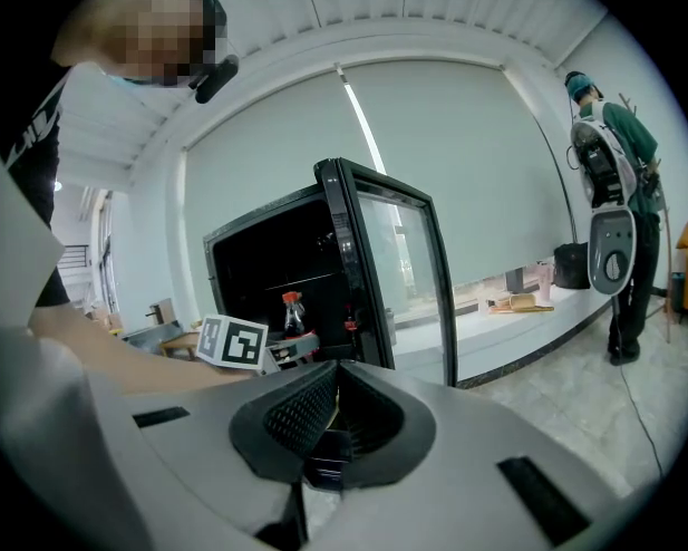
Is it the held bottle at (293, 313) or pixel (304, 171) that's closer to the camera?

held bottle at (293, 313)

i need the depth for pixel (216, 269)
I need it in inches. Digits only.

14.2

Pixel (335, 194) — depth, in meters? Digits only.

0.234

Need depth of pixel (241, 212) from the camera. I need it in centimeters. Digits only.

109.6

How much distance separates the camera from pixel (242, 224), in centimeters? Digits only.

33.0

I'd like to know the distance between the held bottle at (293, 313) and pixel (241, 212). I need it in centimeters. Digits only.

116.5

